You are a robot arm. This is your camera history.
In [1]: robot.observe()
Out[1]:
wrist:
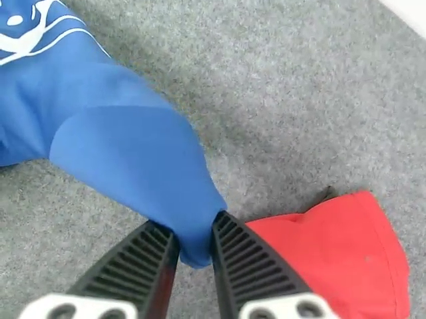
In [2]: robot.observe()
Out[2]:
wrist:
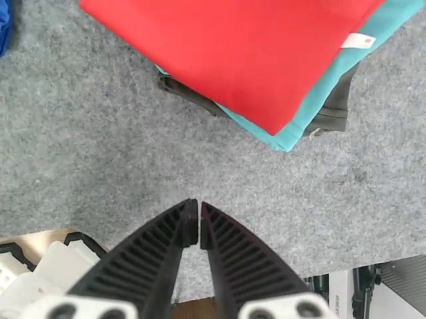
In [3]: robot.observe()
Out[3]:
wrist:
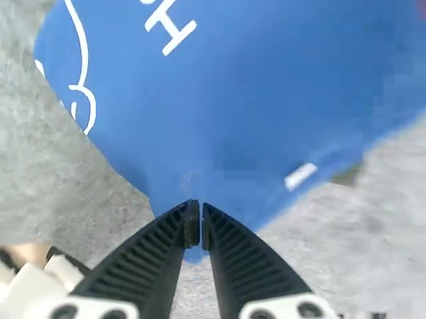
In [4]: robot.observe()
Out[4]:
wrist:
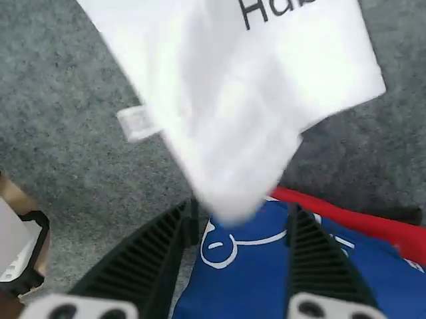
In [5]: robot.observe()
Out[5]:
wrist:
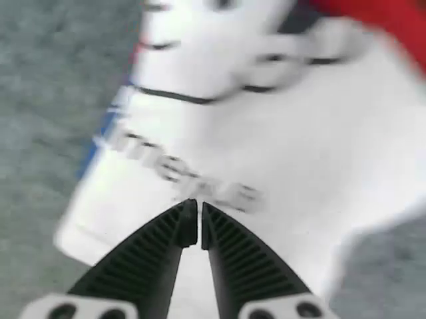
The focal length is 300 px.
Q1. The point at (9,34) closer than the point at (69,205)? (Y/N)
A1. Y

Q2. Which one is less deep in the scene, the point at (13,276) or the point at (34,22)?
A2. the point at (34,22)

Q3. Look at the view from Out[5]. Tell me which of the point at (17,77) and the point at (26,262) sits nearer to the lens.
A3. the point at (17,77)

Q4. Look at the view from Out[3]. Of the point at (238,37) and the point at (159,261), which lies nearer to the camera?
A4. the point at (159,261)

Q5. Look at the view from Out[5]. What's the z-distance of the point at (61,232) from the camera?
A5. 9.2 inches

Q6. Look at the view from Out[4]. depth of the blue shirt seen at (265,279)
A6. 7.9 inches

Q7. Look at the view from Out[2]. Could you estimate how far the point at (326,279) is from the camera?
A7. 45.5 inches

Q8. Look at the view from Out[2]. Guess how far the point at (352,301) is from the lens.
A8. 41.1 inches

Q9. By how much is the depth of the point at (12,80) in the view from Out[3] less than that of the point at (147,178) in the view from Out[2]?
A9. 2.2 inches

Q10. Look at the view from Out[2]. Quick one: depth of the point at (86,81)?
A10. 8.8 inches

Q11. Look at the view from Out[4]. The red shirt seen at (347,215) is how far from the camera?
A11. 8.5 inches

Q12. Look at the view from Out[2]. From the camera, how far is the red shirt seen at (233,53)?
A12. 6.7 inches

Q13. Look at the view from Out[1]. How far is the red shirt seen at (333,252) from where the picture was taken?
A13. 11.6 inches

